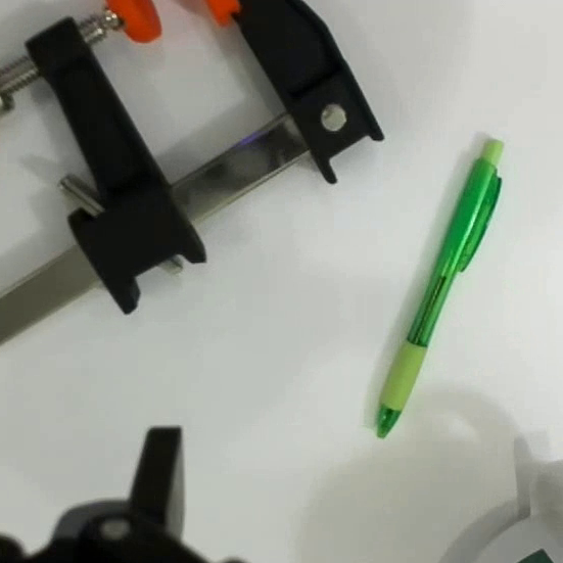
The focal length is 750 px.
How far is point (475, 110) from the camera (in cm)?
29.0
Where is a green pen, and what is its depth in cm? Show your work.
Position in the image: (478, 197)
Endpoints: (382, 437), (501, 142)
Size in the image = sqrt((501 - 382)^2 + (437 - 142)^2) = 318 px
Actual size ≈ 13.3 cm
Depth = focal length * actual size / size in the image = 750 * 13.3 / 318 = 31.4 cm
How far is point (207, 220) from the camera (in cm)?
30.4
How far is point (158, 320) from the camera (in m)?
0.320
